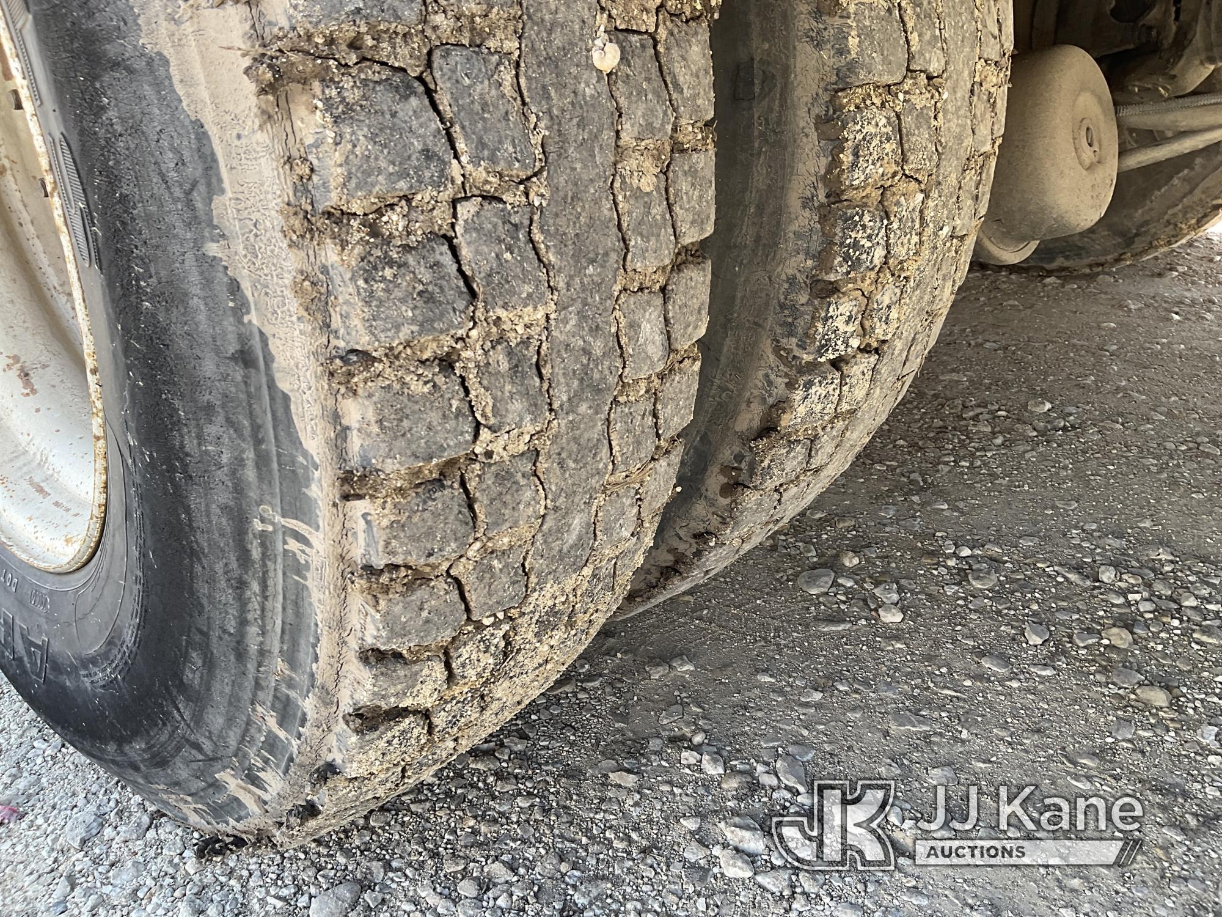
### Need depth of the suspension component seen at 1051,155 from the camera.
about 1.26 meters

